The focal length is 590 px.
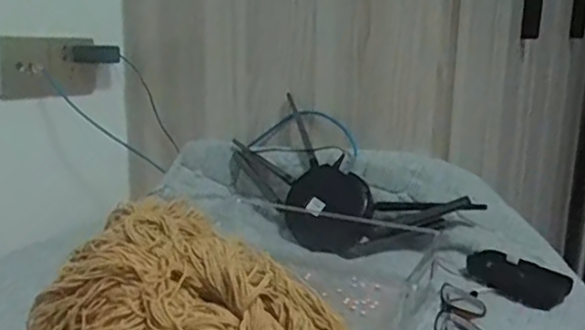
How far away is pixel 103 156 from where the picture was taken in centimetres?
102.2

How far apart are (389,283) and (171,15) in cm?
57.5

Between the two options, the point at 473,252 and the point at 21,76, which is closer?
the point at 473,252

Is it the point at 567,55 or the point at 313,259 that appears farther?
the point at 567,55

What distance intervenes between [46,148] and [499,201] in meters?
0.72

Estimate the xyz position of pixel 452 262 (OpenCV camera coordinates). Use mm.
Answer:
(193, 118, 717)

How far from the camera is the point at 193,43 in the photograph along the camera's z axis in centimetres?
96.7

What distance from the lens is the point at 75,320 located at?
17.91 inches

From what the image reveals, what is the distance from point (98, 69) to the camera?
1022 mm

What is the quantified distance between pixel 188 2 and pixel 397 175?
447mm

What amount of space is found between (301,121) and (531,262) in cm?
36.4

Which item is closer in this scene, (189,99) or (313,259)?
(313,259)

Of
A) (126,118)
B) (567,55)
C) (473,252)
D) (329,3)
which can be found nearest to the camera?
(473,252)

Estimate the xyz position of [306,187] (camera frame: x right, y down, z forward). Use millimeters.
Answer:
(19, 31, 814)

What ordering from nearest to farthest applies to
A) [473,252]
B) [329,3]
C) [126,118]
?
1. [473,252]
2. [329,3]
3. [126,118]

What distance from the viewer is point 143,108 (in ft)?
3.44

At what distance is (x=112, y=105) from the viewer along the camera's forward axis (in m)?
1.06

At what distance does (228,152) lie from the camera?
0.91m

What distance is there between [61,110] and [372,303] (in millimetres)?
629

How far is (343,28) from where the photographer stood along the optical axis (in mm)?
833

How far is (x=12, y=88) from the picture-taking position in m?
0.90

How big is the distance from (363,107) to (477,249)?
0.25 metres

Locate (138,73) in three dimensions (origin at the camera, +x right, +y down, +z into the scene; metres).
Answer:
(-0.269, -0.160, 1.037)
